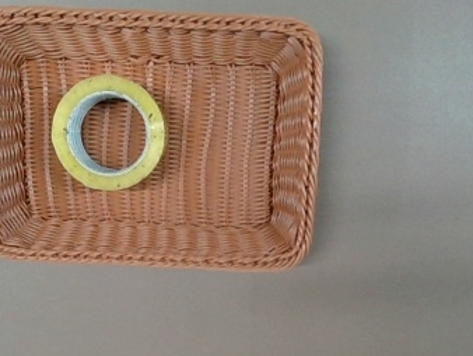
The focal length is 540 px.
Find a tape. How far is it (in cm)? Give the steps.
Position in the image: (101, 87)
Edge pixels: (67, 92), (149, 174)
Apparent size = sqrt((149 - 67)**2 + (174 - 92)**2) = 116 px
True size ~ 11.2 cm
Distance = focal length * true size / apparent size = 540 * 11.2 / 116 = 52.1 cm
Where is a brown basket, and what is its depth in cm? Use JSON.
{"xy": [226, 202], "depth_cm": 60.1}
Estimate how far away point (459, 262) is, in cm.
61.7
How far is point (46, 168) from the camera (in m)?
0.595
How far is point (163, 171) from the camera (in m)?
0.596
